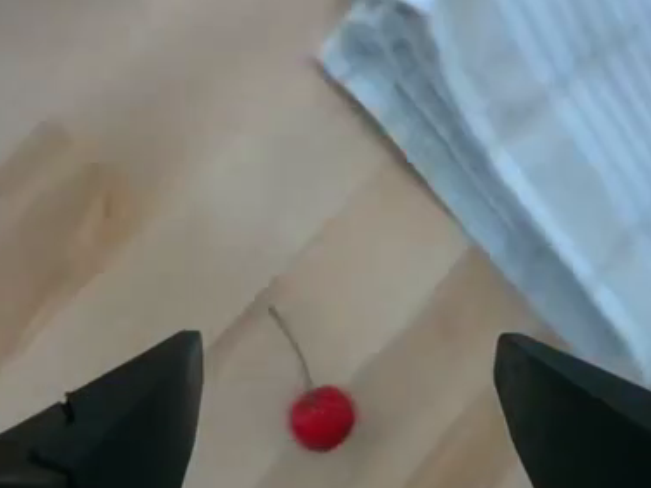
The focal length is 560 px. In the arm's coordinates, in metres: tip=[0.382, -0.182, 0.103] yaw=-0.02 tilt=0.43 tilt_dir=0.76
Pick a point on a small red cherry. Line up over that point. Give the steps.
Small red cherry: pixel (322, 417)
Going straight down, the gripper lands at: (250, 299)
Gap right in the picture: about 0.026 m
Gap up in the picture: about -0.044 m
Picture right, in the arm's axes = (cos(yaw), sin(yaw)) = (cos(-0.02), sin(-0.02)) = (1.000, -0.020)
Picture up, in the arm's axes = (-sin(yaw), cos(yaw)) = (0.020, 1.000)
Move = gap right * picture right + gap up * picture up = 0.026 * (1.000, -0.020) + (-0.044) * (0.020, 1.000) = (0.025, -0.045) m
Goal = tip + move = (0.382, -0.182) + (0.025, -0.045) = (0.407, -0.227) m
Distance to move = sqrt(0.025^2 + (-0.045)^2) = 0.051 m
Lined up already (within 0.02 m)? 0.051 >= 0.02, so no
